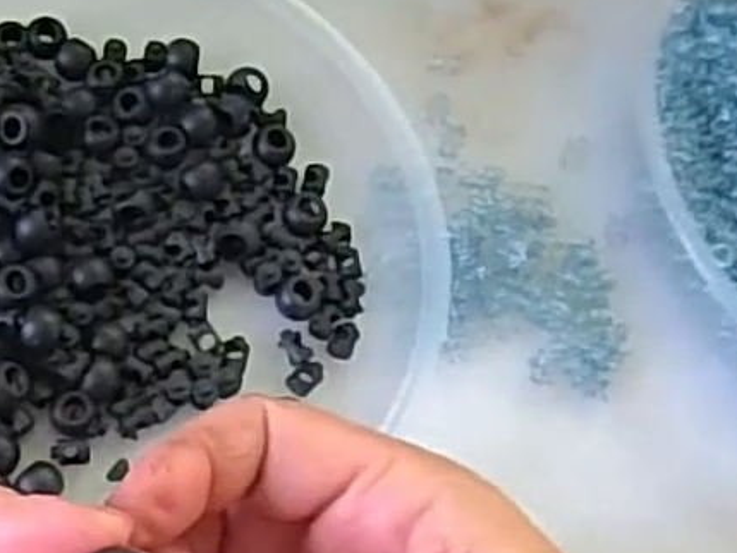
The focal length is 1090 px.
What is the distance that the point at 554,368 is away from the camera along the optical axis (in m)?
0.407

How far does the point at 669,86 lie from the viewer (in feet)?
1.475

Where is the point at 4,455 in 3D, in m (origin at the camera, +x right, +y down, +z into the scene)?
(-0.113, 0.056, 0.323)

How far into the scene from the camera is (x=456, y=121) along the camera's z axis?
0.442 metres

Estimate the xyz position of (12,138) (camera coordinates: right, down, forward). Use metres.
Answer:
(-0.123, -0.049, 0.362)

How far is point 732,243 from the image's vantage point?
432 millimetres

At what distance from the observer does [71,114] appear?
38.5 centimetres

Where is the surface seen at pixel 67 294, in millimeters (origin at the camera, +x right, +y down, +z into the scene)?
(-101, 6, 353)

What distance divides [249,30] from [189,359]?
0.433 feet

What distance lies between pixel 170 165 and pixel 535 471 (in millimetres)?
164

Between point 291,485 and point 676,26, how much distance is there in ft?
1.000

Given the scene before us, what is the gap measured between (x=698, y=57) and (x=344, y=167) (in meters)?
0.143

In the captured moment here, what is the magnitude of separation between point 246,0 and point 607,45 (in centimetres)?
15.6

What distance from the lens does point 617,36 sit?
1.599ft

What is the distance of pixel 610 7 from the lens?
49.6 cm

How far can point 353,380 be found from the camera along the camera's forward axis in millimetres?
378

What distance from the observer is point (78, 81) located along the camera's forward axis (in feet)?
1.292
